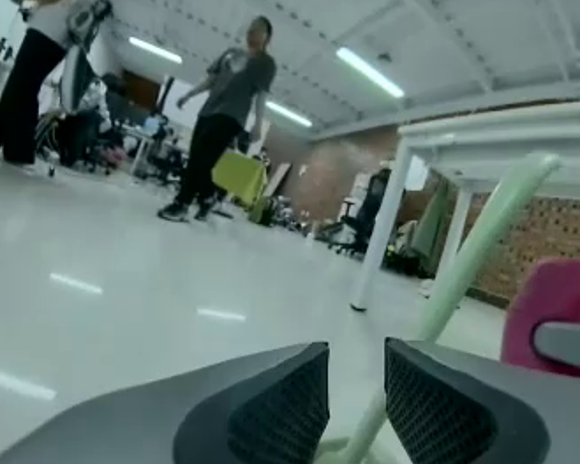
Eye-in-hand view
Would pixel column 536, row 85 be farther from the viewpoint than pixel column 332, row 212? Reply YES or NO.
NO
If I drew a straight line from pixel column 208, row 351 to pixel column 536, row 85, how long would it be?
approximately 3.83 meters
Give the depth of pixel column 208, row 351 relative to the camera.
approximately 0.48 meters
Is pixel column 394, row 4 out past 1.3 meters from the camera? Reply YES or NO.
YES
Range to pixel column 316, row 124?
approximately 6.12 meters
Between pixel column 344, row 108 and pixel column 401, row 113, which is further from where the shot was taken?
pixel column 344, row 108
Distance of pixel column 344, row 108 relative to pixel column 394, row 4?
approximately 3.17 meters
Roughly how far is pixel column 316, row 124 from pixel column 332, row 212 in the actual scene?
approximately 2.43 meters
